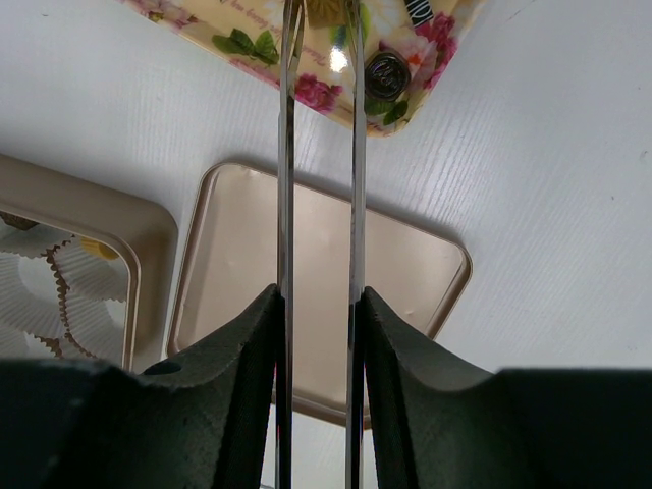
> Determine the physical width of the dark round chocolate at 385,71.
2.4 cm
> Need depth of the flower-print tray at 236,30 from the camera.
21.9 cm
